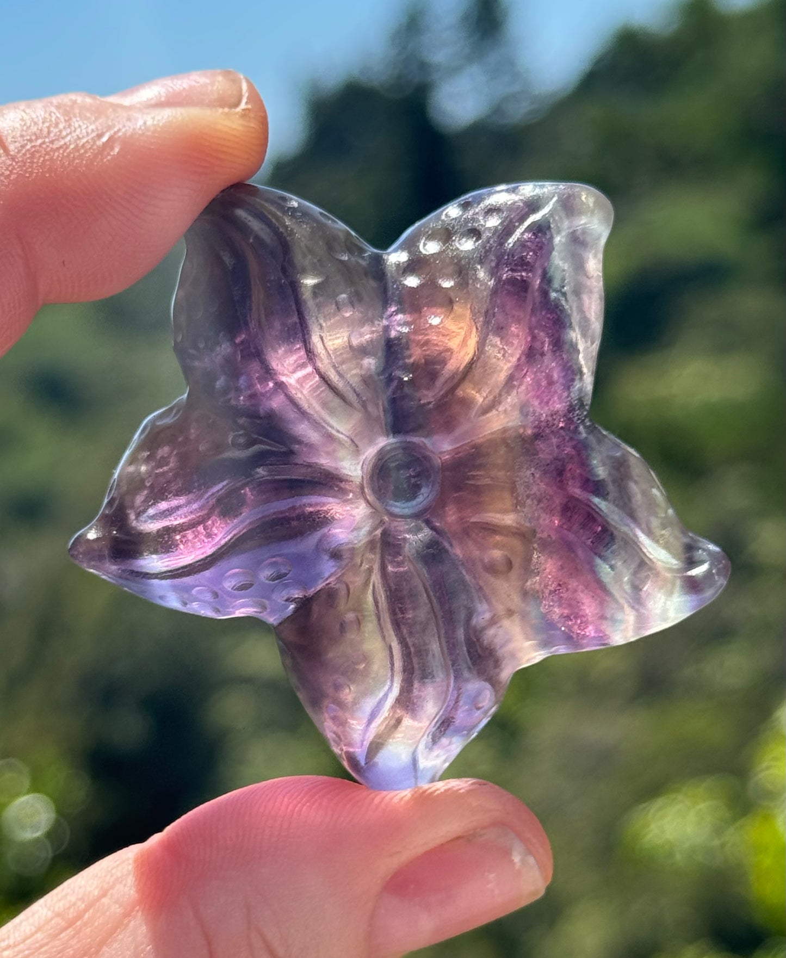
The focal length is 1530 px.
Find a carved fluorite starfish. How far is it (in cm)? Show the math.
Pixel: (396, 465)
Edges: (219, 197), (530, 662)
Span in pixels = √((530 − 219)² + (662 − 197)²) = 559 px
True span ≈ 5.2 cm
Distance = focal length × true span / span in pixels = 1530 × 5.2 / 559 = 14.2 cm
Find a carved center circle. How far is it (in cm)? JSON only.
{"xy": [402, 477], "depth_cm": 14.1}
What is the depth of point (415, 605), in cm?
14.2
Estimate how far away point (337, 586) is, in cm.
14.4
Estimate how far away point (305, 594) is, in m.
0.144
